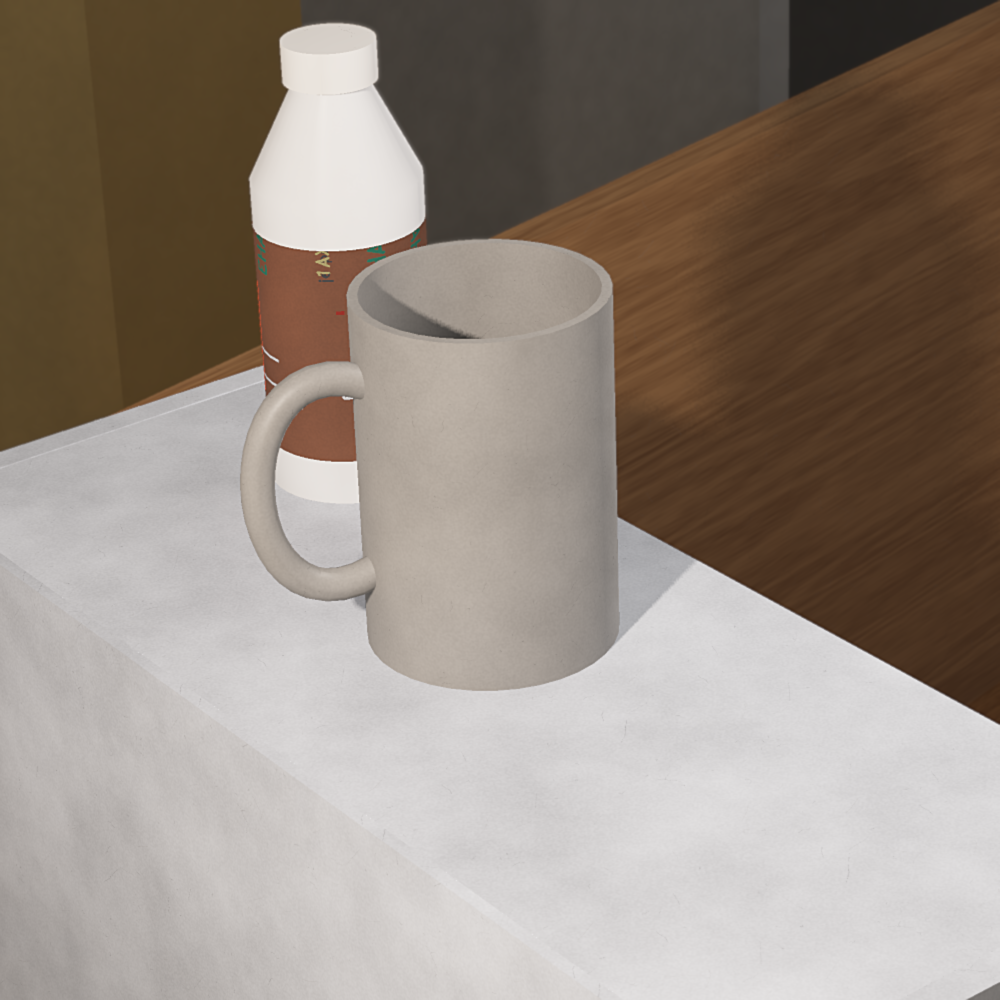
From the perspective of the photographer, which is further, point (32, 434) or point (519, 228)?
point (32, 434)

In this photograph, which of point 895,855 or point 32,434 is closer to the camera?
point 895,855

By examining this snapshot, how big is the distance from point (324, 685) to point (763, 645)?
130 mm

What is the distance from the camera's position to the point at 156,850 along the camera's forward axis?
0.971 meters

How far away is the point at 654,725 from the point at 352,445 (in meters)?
0.173

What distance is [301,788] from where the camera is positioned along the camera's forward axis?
88.0 centimetres

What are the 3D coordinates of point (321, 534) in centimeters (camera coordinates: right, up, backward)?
(-5.7, -1.1, -101.2)

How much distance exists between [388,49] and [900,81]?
3036 mm

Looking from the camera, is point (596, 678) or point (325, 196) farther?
point (325, 196)

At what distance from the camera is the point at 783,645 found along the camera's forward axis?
93.8cm

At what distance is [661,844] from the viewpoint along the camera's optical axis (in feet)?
2.772

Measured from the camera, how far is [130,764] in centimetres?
96.7

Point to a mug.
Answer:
[467, 464]

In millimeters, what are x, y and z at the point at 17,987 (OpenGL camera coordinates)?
(-167, -169, -1099)

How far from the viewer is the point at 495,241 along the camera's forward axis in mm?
936

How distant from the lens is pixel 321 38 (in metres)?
0.989

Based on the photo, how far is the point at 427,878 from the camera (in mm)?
837

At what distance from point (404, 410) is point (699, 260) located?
805 mm
